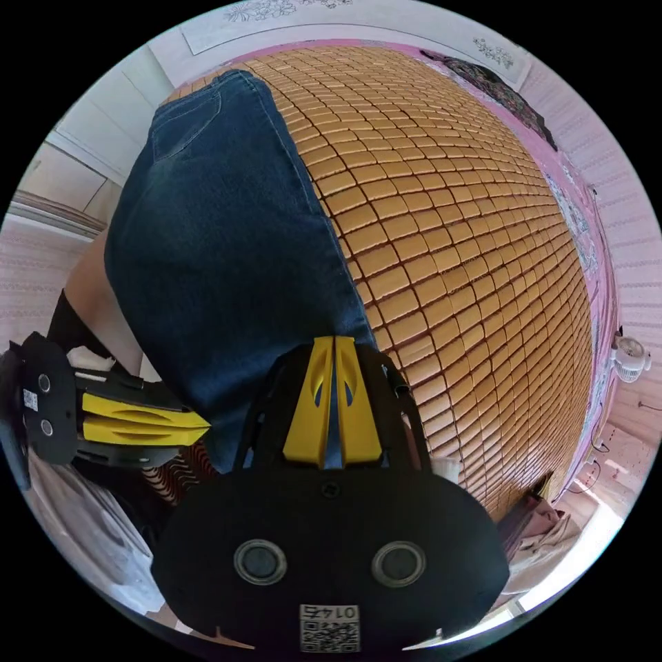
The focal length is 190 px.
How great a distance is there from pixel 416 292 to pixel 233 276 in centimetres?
16.8

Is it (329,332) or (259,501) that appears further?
(329,332)

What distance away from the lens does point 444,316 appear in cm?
17.6

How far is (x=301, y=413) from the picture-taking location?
0.072 metres

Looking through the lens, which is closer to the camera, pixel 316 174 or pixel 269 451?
pixel 269 451

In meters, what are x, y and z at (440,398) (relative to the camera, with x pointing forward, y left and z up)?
(0.182, -0.114, -0.063)

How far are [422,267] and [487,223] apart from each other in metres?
0.134

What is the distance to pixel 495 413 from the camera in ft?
0.626

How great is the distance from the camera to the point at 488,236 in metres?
0.173

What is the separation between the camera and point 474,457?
0.637 ft

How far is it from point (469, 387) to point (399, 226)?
0.191 m

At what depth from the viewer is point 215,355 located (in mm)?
155

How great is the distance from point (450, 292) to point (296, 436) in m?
0.193

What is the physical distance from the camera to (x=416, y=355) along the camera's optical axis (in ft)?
0.580

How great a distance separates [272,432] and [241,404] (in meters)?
0.120

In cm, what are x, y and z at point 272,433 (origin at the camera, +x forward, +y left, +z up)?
(6.4, 2.3, -3.5)

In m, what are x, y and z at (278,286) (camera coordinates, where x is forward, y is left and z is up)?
(0.156, 0.046, 0.044)

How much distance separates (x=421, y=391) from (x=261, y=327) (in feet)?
0.542

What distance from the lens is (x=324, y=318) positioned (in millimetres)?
162

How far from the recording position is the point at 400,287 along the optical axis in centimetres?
17.2
